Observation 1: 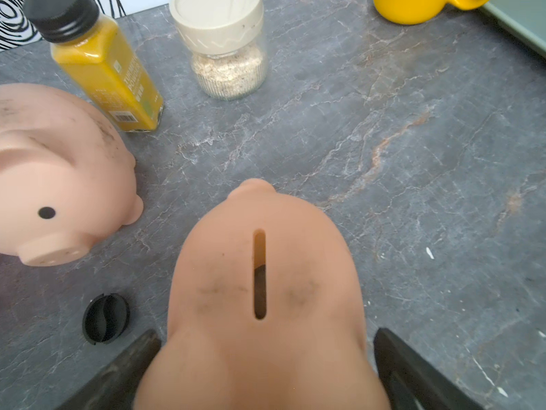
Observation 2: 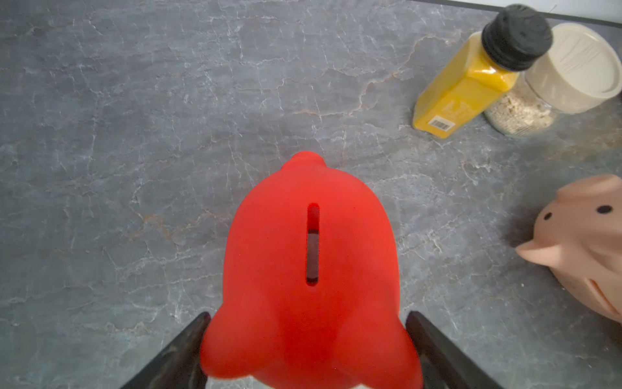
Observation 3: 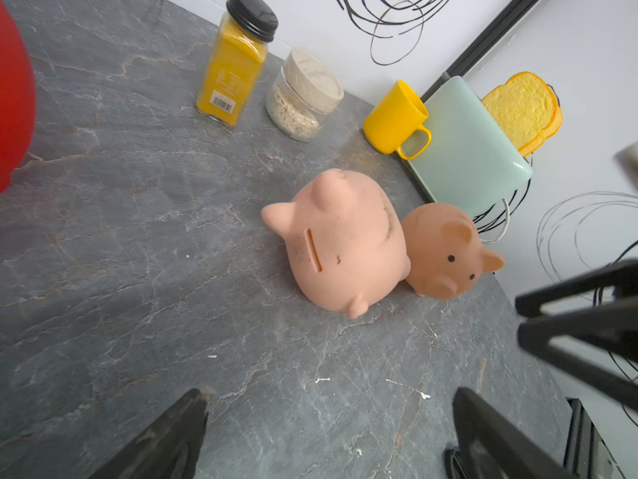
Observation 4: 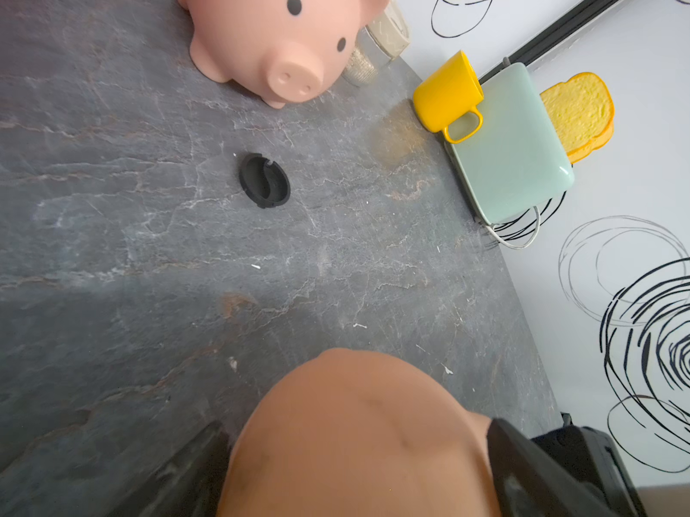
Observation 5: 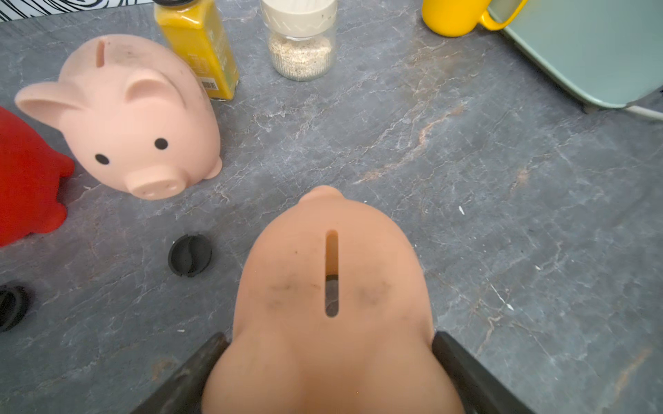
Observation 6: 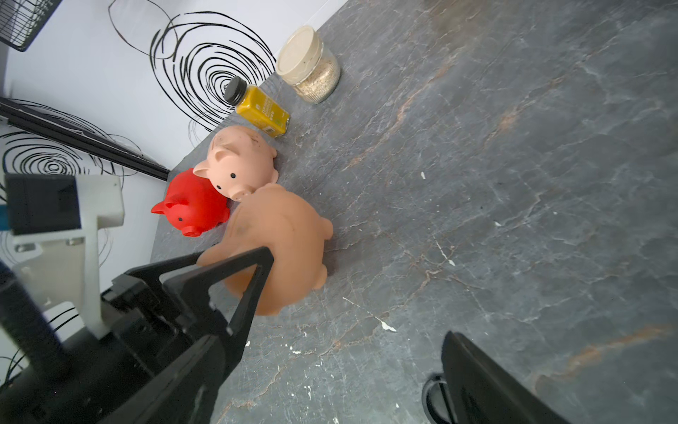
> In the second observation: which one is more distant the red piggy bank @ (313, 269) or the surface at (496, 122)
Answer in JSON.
{"estimate": "surface at (496, 122)"}
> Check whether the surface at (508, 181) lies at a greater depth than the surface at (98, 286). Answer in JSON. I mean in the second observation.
{"estimate": true}
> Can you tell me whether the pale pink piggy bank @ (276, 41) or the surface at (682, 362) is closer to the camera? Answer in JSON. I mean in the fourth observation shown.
{"estimate": "pale pink piggy bank @ (276, 41)"}
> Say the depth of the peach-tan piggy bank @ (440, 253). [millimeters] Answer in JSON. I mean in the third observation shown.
{"estimate_mm": 291}
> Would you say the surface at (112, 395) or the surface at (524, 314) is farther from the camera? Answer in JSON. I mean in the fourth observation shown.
{"estimate": "surface at (524, 314)"}
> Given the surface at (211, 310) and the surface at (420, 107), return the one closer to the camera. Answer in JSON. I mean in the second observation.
{"estimate": "surface at (211, 310)"}
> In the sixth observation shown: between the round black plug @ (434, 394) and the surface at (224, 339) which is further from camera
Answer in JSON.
{"estimate": "round black plug @ (434, 394)"}
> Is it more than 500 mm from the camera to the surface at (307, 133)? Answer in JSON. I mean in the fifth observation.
{"estimate": false}
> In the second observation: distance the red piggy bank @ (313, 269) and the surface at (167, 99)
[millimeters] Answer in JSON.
{"estimate_mm": 234}
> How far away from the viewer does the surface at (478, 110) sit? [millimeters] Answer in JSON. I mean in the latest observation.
{"estimate_mm": 240}
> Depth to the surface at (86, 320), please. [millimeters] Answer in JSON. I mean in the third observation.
{"estimate_mm": 156}
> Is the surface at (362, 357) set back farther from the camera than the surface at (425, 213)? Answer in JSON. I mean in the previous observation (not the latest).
{"estimate": false}
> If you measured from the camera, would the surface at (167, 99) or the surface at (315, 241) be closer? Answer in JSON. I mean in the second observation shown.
{"estimate": "surface at (315, 241)"}
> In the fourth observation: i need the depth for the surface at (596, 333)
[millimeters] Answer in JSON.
{"estimate_mm": 565}
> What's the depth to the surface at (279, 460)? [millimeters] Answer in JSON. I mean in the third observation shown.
{"estimate_mm": 177}
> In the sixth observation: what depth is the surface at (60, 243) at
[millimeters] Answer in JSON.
{"estimate_mm": 126}
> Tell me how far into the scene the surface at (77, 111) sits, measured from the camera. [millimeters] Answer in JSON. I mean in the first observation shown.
{"estimate_mm": 152}
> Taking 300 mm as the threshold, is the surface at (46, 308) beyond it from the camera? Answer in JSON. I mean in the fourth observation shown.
{"estimate": false}
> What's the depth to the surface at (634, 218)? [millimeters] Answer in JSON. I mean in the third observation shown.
{"estimate_mm": 466}
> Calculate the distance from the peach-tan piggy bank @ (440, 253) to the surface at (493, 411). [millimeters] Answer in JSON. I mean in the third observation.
{"estimate_mm": 232}
